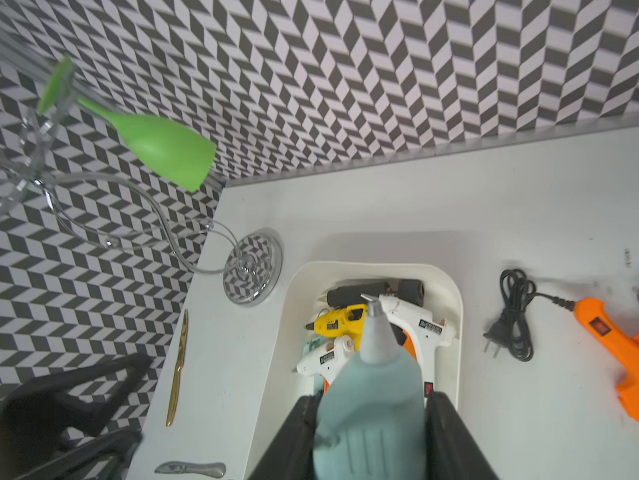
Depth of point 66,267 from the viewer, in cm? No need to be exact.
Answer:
54
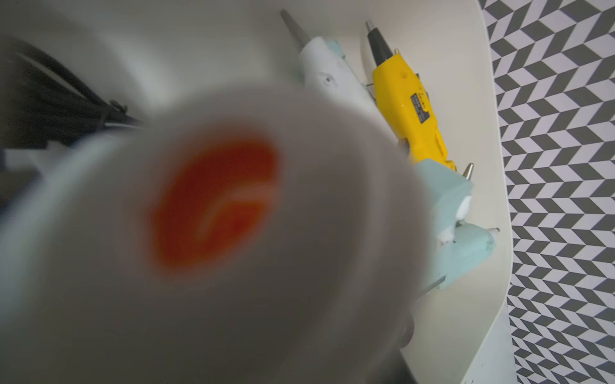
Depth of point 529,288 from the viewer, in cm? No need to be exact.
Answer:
38
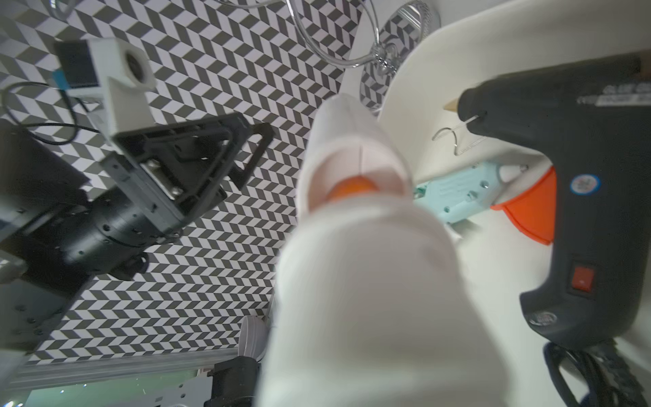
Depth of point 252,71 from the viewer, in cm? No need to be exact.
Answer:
44
